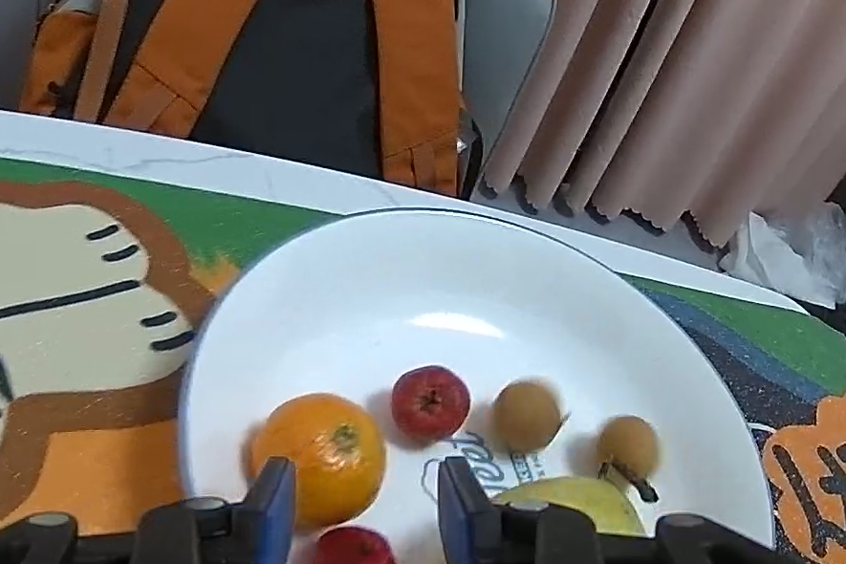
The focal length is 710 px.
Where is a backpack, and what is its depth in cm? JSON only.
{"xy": [278, 18], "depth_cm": 51.2}
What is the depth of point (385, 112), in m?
0.525
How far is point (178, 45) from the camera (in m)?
0.489
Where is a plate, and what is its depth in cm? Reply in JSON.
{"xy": [379, 294], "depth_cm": 26.4}
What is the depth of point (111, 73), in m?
0.489
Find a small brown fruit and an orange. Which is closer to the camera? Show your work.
Small brown fruit: at (528, 416), depth ≈ 24.2 cm
Orange: at (336, 450), depth ≈ 19.5 cm
Compare the depths: 19.5 < 24.2
Closer: orange
